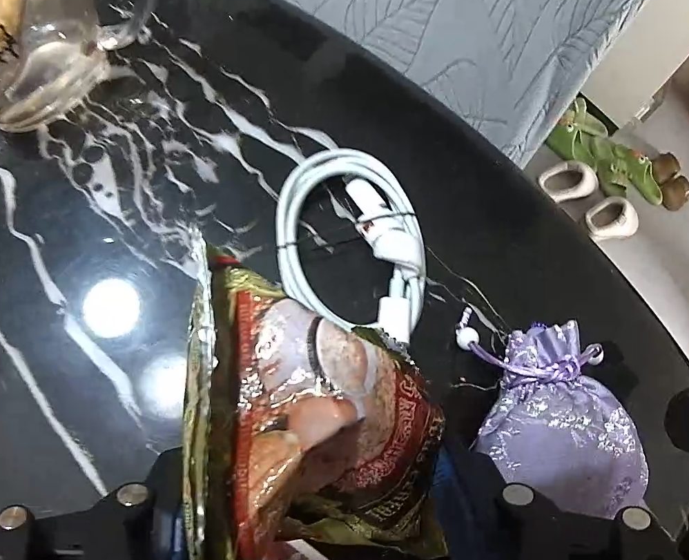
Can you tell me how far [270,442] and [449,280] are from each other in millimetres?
106

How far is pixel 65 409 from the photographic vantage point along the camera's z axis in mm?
120

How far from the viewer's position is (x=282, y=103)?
17.6 centimetres

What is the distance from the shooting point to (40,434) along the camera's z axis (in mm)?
114

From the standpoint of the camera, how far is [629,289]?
172mm

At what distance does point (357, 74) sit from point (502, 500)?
18.7 cm

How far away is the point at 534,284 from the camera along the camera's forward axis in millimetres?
162

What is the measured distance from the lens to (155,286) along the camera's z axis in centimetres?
14.0

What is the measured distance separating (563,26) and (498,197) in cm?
24.3

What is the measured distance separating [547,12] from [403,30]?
0.143m

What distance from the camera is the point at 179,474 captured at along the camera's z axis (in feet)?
0.258

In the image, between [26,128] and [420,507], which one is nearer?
[420,507]

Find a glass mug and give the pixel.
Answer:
(5,22)

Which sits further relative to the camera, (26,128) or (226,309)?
(26,128)

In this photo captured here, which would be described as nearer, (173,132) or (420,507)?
(420,507)

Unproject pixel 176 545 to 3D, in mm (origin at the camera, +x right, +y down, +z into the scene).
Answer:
(-29, 47, 60)

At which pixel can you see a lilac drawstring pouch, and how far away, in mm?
(564, 436), 103 mm

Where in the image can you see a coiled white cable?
(357, 243)

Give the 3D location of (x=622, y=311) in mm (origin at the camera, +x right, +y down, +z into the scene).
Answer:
(129, 13, 166)

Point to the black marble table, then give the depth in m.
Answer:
[60,222], 0.143 m

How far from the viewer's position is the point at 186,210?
151 millimetres
